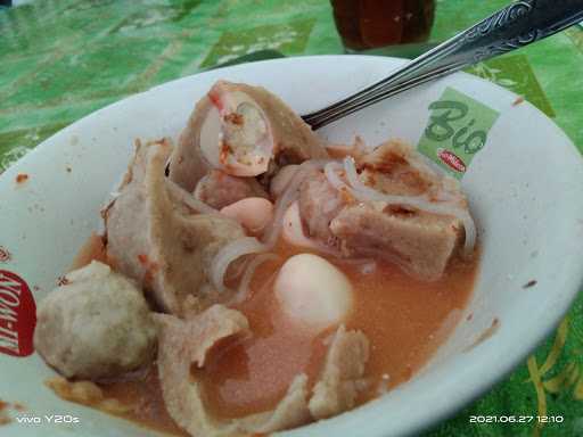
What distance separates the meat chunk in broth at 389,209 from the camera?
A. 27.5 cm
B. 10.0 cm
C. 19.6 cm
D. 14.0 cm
A
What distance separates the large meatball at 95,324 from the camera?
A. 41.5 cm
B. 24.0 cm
B
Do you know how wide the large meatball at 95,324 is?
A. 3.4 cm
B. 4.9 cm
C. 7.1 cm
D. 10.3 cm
A
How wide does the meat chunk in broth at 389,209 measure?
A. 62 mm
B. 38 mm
B
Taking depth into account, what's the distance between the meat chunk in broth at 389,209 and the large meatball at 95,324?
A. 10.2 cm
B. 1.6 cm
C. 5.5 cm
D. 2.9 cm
A
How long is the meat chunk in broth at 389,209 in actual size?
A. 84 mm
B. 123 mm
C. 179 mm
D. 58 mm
D
